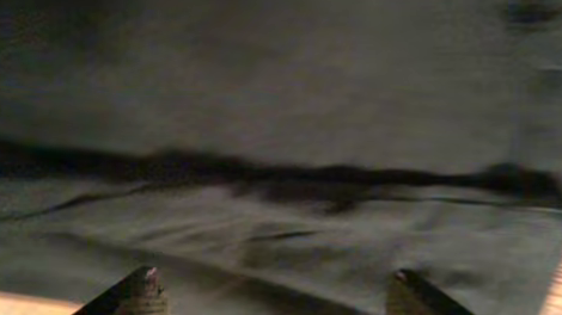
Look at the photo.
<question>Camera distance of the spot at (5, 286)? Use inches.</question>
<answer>7.2 in</answer>
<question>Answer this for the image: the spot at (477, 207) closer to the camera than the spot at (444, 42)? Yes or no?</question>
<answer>no</answer>
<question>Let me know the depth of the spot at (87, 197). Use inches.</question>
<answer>6.5 in</answer>
